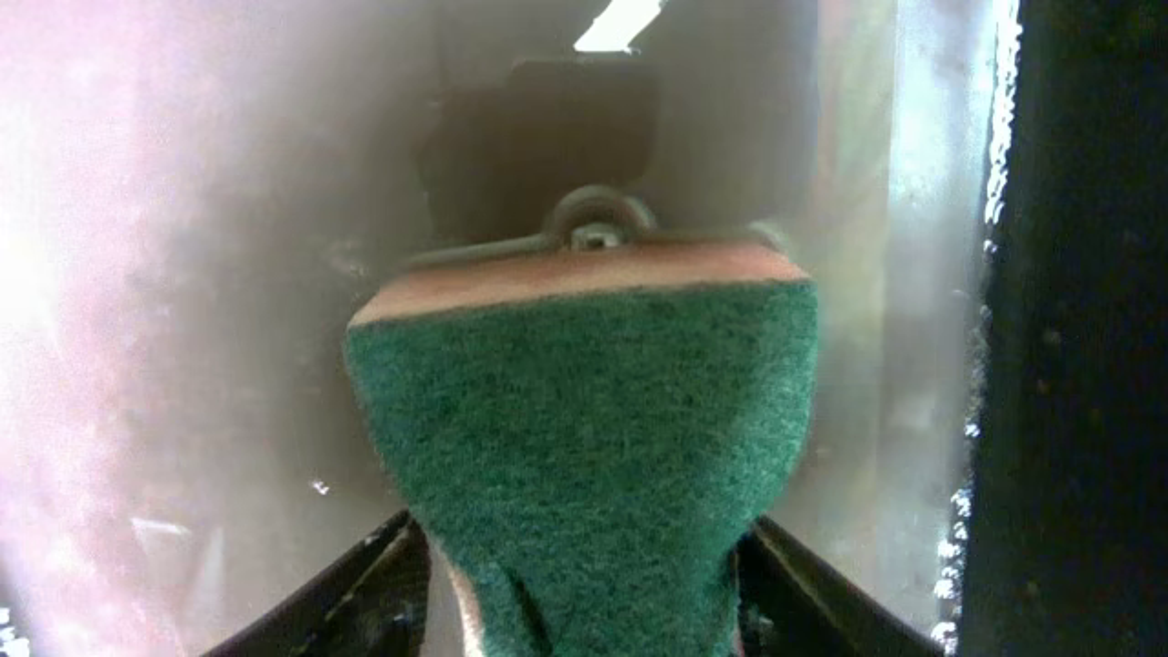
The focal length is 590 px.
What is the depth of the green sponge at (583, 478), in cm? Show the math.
Real size ≈ 4.9 cm
Opposite edges: (400, 489), (792, 466)
Apparent size = sqrt((792 - 400)^2 + (489 - 466)^2) = 393 px
Depth = focal length * real size / apparent size = 590 * 4.9 / 393 = 7.4 cm
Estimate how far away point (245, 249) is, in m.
0.09
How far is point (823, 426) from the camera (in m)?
0.10
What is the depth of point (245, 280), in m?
0.09
